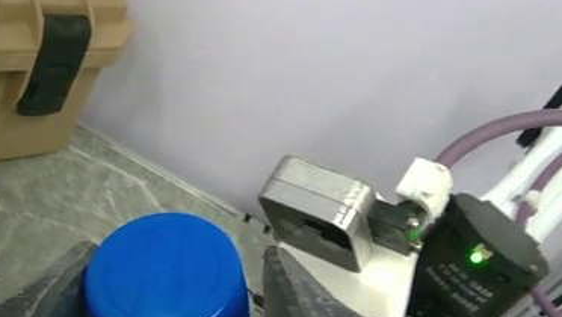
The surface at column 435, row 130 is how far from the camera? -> Maybe 779 mm.
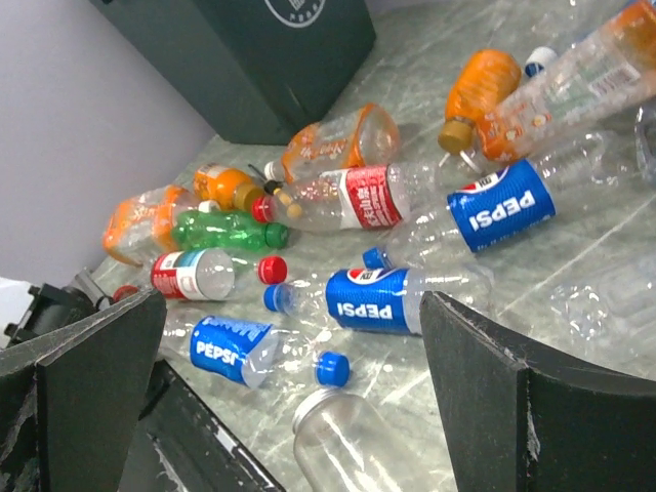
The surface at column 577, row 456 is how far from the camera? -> Maybe 65 mm.
